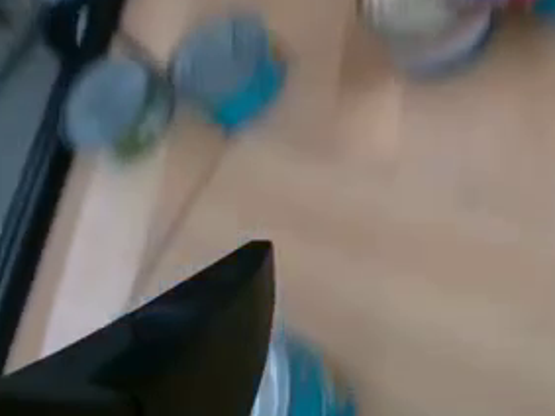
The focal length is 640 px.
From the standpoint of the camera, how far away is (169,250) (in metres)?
0.386

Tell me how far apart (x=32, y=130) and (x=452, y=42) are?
86.26 inches

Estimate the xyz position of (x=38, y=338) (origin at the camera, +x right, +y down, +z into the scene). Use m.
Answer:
(-0.165, 0.091, 0.480)

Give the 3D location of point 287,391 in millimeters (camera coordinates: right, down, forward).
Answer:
(5, 69, 245)

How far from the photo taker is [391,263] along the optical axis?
1.007 ft

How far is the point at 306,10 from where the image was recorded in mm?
488

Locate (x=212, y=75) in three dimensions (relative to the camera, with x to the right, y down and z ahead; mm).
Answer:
(-44, -94, 456)

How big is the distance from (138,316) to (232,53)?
0.396m

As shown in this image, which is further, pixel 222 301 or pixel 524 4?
pixel 524 4

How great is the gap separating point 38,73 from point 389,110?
2352 mm

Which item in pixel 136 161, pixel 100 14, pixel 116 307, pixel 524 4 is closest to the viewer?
pixel 524 4

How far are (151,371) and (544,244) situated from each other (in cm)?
24.1

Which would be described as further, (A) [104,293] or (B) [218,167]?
(A) [104,293]

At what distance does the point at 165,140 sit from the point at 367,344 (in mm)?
268

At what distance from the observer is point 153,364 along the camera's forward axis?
0.069m

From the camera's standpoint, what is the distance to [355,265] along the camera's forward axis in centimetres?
31.7

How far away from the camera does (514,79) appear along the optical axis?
36.5 cm

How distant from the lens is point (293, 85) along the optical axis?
18.06 inches

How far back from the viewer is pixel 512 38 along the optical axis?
37.8cm

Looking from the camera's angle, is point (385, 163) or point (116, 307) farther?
point (116, 307)

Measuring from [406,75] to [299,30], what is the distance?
111 millimetres

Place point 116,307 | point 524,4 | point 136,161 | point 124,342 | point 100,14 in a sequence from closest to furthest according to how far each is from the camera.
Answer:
1. point 124,342
2. point 524,4
3. point 116,307
4. point 136,161
5. point 100,14

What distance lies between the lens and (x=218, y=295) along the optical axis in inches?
3.43
